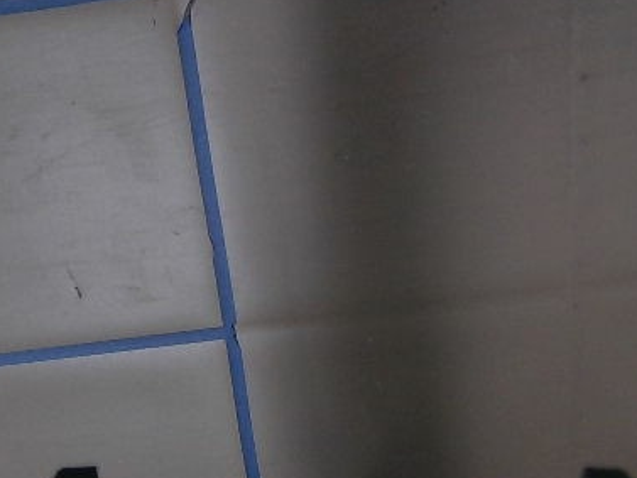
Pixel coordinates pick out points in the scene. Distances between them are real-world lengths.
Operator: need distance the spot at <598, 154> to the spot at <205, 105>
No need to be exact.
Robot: 257 millimetres
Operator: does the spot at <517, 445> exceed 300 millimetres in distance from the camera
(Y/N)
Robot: Y
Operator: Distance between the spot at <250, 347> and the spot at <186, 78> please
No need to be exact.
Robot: 194 millimetres
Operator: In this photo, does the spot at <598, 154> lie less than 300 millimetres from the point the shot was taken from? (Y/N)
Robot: N
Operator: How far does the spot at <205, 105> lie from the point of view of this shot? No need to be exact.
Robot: 501 millimetres
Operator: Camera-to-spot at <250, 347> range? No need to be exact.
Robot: 562 millimetres
